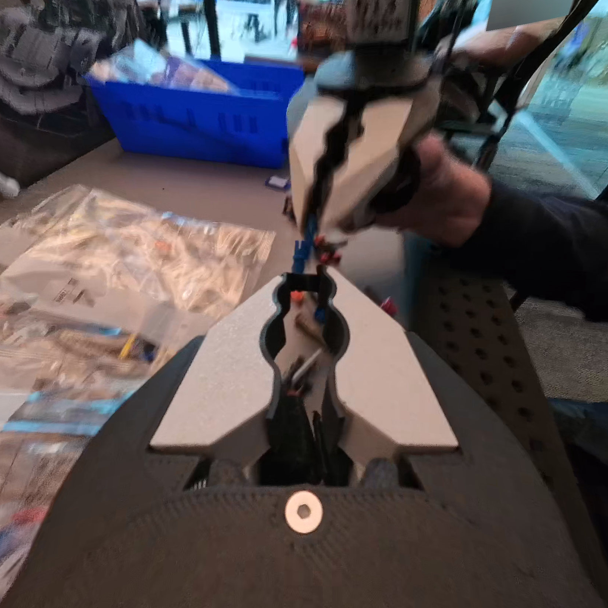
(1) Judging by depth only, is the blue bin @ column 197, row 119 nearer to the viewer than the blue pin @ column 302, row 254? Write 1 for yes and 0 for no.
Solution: 0
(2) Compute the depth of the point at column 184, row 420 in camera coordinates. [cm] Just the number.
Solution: 6.8
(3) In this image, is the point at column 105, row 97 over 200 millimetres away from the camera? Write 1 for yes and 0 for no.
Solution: 1
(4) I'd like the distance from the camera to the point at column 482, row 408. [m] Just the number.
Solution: 0.070
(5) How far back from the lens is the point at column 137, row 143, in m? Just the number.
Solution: 0.478
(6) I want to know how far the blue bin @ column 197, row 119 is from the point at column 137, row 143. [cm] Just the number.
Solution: 11.8
